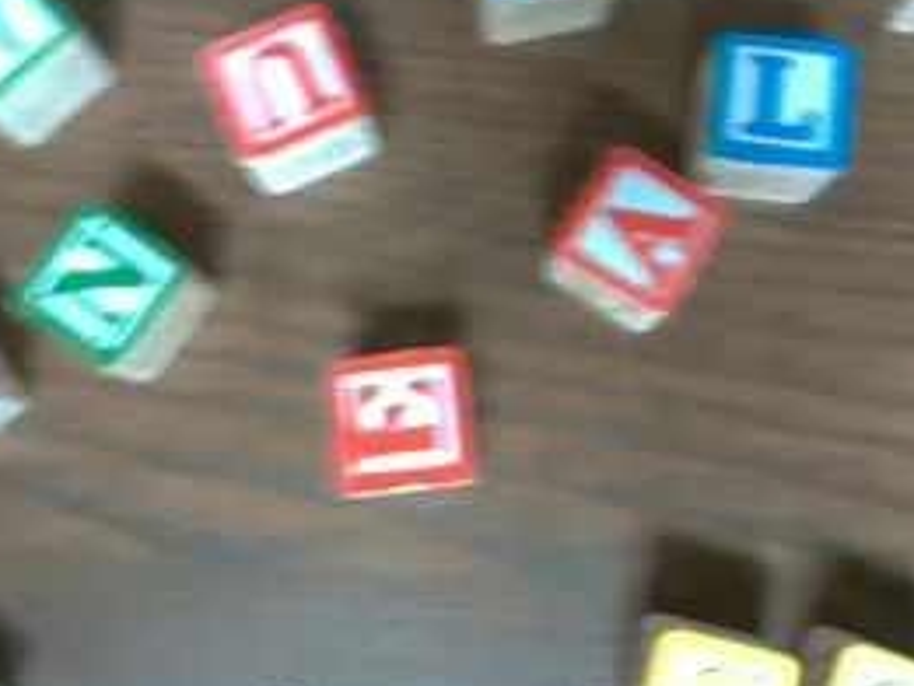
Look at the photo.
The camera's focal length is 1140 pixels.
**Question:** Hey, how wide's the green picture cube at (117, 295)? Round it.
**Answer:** 4 cm

